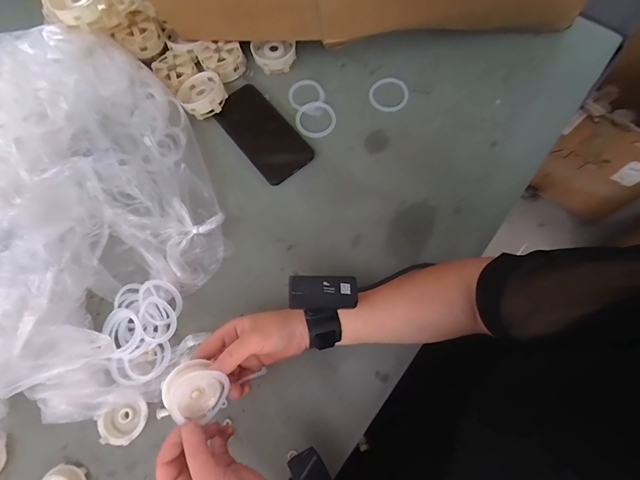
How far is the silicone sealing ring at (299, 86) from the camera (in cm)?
50.1
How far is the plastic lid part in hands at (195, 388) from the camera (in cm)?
30.6
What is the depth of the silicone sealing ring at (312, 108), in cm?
48.6
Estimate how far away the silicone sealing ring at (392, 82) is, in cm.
49.3
